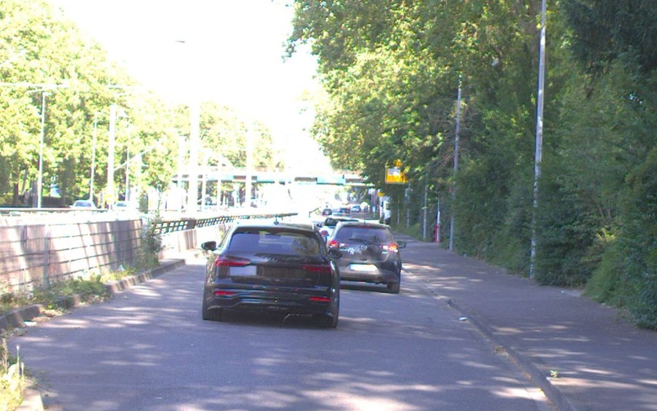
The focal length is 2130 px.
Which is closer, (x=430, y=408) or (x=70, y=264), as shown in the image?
(x=430, y=408)

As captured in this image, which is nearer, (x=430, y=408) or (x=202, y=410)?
(x=202, y=410)

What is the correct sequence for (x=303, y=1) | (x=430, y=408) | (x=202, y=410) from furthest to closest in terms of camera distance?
1. (x=303, y=1)
2. (x=430, y=408)
3. (x=202, y=410)

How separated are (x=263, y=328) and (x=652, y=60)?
6634 mm

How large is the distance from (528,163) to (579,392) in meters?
40.6

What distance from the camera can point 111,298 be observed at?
107 ft

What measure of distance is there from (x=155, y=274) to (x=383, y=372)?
20.7m

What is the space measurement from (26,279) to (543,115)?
31131 mm

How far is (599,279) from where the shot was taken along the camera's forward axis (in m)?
47.2

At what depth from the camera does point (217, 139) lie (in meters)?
71.8

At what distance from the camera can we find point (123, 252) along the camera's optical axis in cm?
4059

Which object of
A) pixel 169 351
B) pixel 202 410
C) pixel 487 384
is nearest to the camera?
pixel 202 410

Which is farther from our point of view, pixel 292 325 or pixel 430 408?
pixel 292 325

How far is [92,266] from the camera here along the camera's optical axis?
35771 millimetres

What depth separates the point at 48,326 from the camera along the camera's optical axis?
2626cm

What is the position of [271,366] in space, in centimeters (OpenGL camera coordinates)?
(-58, -163, -2163)

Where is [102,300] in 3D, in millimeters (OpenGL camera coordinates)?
(-3439, -1433, -32466)

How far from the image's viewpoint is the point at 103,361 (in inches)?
844

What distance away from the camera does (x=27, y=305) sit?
26.1 m

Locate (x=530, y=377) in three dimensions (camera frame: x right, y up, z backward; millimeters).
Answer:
(2098, -1776, -21988)

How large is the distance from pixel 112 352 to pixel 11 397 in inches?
287

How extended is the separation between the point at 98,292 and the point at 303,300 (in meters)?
5.46

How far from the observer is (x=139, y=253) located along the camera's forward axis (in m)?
43.6
